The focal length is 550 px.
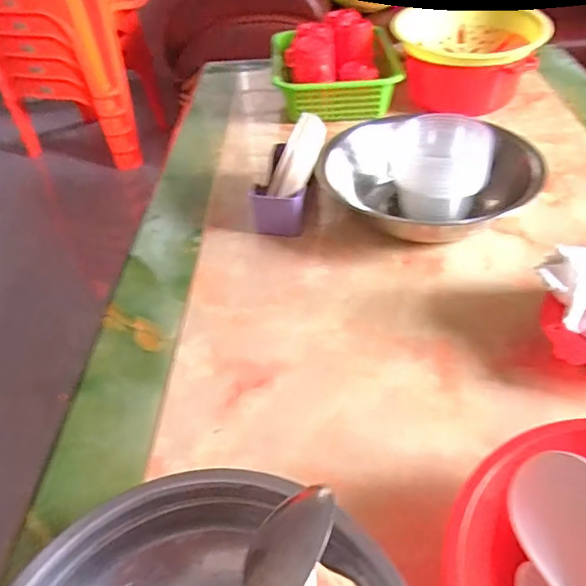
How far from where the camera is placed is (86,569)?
14.57 inches

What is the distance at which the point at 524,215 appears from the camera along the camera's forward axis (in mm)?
719

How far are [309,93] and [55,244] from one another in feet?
5.41

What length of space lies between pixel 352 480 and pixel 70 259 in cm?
209.8

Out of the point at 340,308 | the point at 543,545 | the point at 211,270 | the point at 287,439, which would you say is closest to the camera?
the point at 543,545

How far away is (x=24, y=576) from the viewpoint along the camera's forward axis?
347mm

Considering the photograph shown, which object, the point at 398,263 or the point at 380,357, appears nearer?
the point at 380,357

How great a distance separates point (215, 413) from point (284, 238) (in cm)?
28.5

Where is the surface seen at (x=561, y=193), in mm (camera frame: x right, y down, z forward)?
(366, -135, 747)

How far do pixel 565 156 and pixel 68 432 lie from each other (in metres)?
0.76

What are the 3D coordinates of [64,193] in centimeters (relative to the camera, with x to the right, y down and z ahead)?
(-91.4, -39.9, 219.3)

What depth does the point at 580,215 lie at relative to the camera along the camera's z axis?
0.71 m

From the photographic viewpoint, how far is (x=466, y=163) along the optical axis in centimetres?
67.9

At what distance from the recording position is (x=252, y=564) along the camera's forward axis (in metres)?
0.25

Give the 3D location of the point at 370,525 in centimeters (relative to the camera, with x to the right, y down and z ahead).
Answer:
(6.2, 18.3, 43.4)

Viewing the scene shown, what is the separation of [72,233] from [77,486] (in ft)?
6.52

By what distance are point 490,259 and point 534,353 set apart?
0.16 metres

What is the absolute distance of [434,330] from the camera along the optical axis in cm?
57.8

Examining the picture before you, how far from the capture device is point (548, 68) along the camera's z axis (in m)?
1.06

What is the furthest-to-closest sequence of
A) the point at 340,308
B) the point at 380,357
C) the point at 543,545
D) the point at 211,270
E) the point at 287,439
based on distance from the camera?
1. the point at 211,270
2. the point at 340,308
3. the point at 380,357
4. the point at 287,439
5. the point at 543,545

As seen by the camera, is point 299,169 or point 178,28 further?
point 178,28

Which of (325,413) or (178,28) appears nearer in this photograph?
(325,413)

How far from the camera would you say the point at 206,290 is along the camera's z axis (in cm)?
65.3
